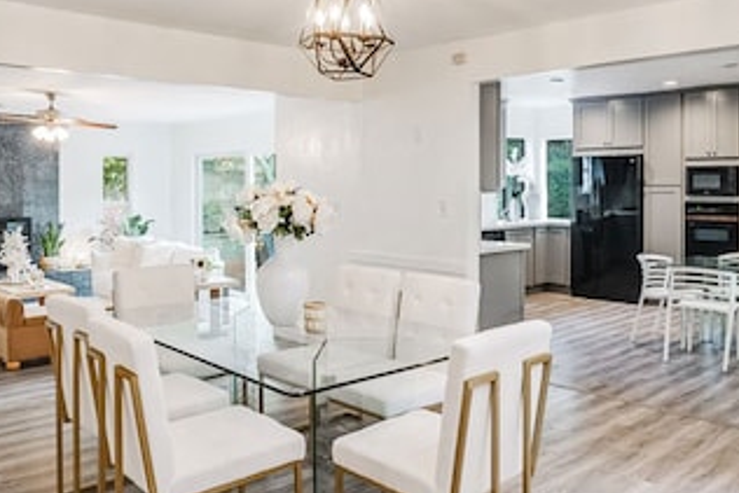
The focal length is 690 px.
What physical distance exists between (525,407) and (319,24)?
65.5 inches

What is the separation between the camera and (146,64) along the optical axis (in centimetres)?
463

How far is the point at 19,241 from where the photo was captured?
7.29m

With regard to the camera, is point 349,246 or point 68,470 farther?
point 349,246

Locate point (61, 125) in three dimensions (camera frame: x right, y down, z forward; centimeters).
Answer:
(-312, -127, 726)

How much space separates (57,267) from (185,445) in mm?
7353

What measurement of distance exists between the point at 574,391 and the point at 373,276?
5.59 feet

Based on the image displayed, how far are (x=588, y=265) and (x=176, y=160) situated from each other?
6.77 meters

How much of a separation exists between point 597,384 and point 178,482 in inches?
129

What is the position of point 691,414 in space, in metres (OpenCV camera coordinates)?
(1.94, 1.00, 4.14)

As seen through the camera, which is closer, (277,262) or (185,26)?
(277,262)

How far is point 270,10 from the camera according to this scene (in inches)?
163

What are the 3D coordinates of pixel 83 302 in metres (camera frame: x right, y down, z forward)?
(-1.09, 0.20, 2.79)

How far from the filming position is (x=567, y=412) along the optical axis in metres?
4.26

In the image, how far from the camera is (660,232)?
291 inches

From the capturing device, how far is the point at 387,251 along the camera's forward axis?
555 centimetres

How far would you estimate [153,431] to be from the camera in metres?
2.30

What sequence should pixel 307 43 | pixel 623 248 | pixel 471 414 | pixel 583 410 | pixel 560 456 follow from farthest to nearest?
pixel 623 248
pixel 583 410
pixel 560 456
pixel 307 43
pixel 471 414

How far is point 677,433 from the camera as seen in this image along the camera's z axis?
386 centimetres

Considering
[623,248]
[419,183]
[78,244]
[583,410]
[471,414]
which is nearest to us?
[471,414]

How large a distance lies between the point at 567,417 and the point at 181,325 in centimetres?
228

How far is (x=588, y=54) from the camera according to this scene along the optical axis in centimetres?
424

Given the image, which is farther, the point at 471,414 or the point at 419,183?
the point at 419,183
